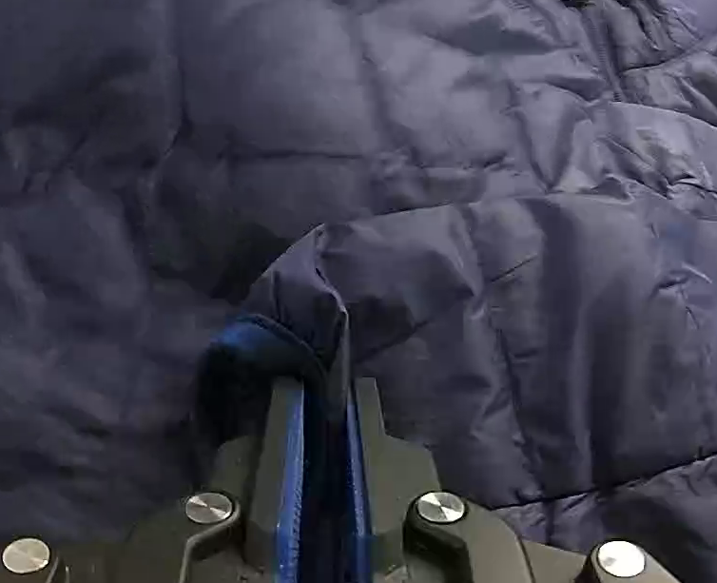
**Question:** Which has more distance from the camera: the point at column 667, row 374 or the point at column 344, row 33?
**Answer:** The point at column 344, row 33

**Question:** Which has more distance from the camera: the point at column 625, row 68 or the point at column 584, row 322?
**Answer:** The point at column 625, row 68

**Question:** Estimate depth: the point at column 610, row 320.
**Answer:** 13.9 cm

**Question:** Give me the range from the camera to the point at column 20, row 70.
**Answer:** 15.3 cm

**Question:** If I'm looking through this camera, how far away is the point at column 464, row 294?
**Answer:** 13.6 cm

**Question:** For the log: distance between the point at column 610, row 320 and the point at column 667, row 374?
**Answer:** 2.1 cm

